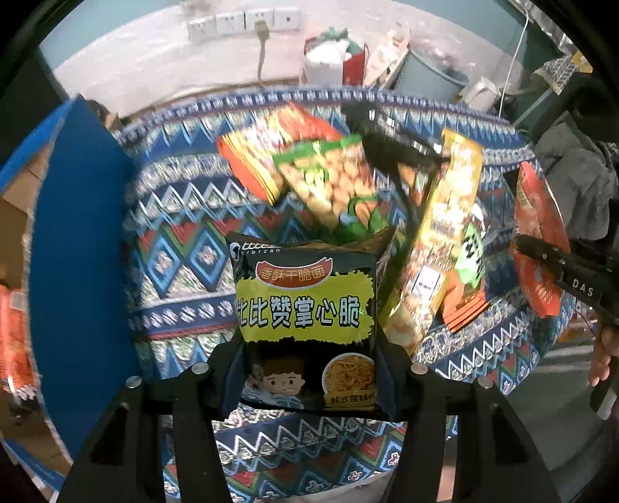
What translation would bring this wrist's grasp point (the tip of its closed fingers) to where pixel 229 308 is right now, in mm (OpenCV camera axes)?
(-57, 0, 35)

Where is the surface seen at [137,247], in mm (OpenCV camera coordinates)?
(-142, -11, 162)

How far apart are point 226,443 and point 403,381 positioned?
5.76 inches

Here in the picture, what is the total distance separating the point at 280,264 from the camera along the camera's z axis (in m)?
0.100

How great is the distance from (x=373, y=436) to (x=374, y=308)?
0.137 meters

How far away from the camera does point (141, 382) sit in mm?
60

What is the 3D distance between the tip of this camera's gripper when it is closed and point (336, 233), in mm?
63

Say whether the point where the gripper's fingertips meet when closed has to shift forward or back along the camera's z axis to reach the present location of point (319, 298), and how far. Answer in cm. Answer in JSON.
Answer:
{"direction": "back", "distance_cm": 3.6}

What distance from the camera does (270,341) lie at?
0.304ft

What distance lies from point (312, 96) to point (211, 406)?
0.913ft

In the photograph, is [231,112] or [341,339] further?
[231,112]

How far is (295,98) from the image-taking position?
8.40 inches

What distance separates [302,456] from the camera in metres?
0.138

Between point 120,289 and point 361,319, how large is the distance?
18.8cm

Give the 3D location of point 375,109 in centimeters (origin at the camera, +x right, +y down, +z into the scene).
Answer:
(5.2, -11.7, 15.1)

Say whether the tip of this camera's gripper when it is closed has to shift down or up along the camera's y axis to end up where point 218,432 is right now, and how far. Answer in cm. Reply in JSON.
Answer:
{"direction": "down", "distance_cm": 9.2}

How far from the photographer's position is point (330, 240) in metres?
0.168

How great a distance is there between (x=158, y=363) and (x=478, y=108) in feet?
4.108

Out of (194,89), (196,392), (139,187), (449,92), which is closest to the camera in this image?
(196,392)

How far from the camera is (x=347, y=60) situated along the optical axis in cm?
44.4

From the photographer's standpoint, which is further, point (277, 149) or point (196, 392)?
point (277, 149)

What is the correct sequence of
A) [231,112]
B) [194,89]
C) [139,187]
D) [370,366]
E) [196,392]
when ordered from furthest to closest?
[194,89] > [231,112] > [139,187] > [370,366] > [196,392]

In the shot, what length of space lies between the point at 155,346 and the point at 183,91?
0.865m

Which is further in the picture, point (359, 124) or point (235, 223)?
point (235, 223)

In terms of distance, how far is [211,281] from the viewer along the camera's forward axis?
0.166 metres

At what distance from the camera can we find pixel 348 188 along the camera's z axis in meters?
0.160

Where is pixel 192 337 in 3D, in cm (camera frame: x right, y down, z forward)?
(-8.3, 5.5, 15.0)
